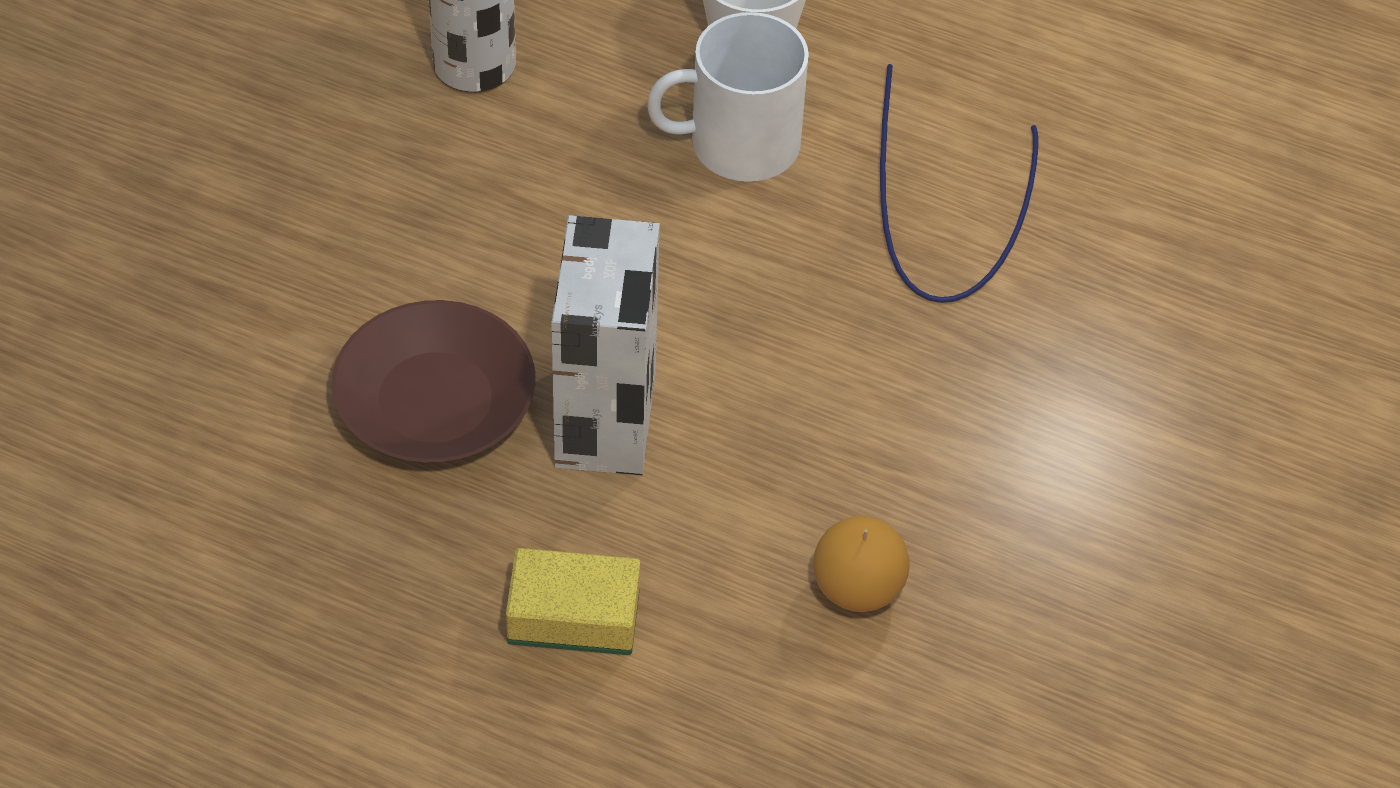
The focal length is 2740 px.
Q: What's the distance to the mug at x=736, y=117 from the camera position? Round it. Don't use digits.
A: Two hundred seven centimetres
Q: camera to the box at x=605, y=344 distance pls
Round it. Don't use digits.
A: One hundred eighty-three centimetres
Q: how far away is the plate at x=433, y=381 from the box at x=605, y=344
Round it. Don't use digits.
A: Twenty-one centimetres
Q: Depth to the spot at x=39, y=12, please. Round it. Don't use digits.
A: Two hundred twenty-one centimetres
